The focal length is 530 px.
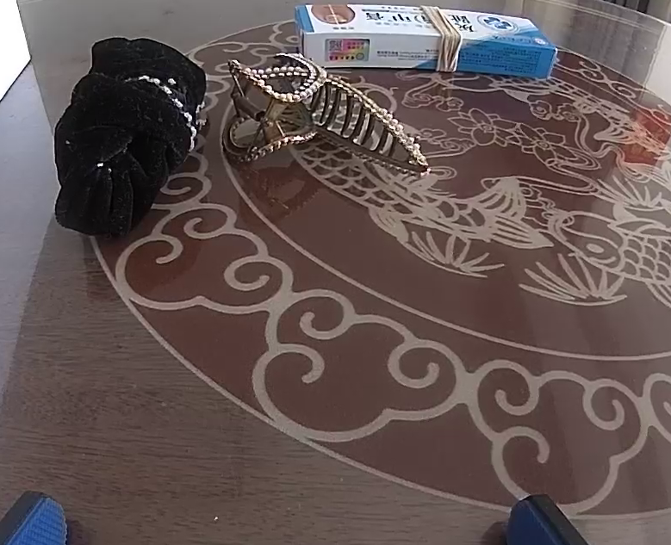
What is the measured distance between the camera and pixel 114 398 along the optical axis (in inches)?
5.00

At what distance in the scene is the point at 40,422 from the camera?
119 mm

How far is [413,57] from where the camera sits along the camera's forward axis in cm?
26.4

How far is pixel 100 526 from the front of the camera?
0.337 ft

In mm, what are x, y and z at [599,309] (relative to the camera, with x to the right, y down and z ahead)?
(89, 10, 163)

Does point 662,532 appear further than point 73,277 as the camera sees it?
No

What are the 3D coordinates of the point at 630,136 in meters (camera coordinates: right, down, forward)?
(0.163, -0.080, 0.256)

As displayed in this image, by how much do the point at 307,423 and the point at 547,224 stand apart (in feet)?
0.40

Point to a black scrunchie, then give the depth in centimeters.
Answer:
[123, 147], 15.4 centimeters

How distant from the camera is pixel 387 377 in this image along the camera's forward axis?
13.8 cm

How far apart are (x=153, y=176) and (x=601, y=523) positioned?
16.5 centimetres

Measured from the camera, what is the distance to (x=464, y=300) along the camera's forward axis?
160mm

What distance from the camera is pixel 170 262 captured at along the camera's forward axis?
0.16 m

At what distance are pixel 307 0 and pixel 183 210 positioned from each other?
0.25 meters

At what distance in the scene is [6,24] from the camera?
24.1cm

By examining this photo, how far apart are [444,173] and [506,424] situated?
10.8 centimetres

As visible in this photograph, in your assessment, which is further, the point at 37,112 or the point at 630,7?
the point at 630,7
